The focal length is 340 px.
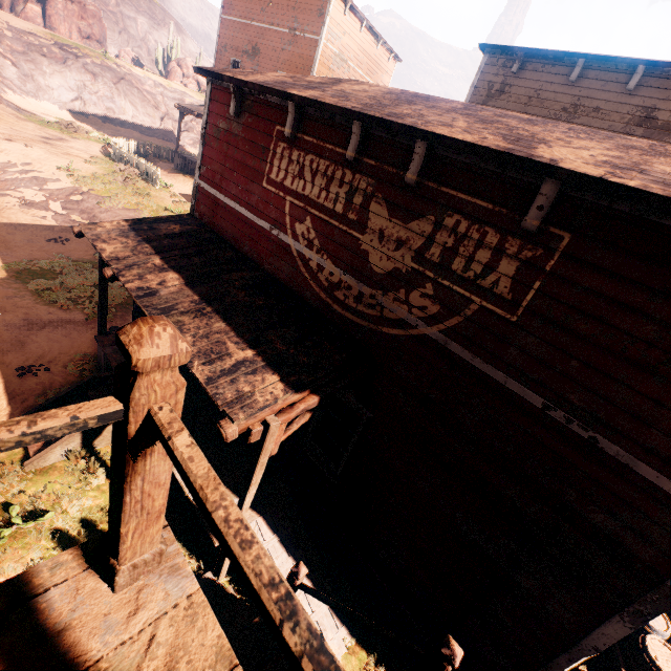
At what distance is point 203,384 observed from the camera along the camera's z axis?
406 cm

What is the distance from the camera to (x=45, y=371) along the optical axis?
798 cm

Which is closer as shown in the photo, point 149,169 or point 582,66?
point 582,66

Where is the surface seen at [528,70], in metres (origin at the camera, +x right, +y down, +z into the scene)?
(5.97, -8.17, 10.35)

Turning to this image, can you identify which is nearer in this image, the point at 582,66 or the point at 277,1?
the point at 582,66

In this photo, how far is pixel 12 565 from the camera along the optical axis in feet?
15.8

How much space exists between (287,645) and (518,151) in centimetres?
419

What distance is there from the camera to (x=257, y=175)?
20.9 feet

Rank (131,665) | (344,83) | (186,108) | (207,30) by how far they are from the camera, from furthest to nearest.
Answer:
1. (207,30)
2. (186,108)
3. (344,83)
4. (131,665)

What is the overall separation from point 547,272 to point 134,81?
148 feet

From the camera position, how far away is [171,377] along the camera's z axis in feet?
3.18

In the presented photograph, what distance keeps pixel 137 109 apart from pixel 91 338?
34758 mm

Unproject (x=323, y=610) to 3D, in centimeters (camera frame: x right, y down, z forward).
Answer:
(-20, 450, 548)

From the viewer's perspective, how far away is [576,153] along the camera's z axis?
11.5 ft

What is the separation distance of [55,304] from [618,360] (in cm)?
1300

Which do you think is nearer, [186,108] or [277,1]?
[277,1]

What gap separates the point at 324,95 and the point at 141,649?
6.25 m

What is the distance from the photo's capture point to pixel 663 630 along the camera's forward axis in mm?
5316

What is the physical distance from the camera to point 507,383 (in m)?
3.88

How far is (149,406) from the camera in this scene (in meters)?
0.95

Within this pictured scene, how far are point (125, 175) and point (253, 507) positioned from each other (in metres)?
18.9

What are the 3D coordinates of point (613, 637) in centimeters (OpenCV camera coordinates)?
(293, 318, 353)

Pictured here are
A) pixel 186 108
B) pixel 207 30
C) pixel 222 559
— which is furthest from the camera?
pixel 207 30
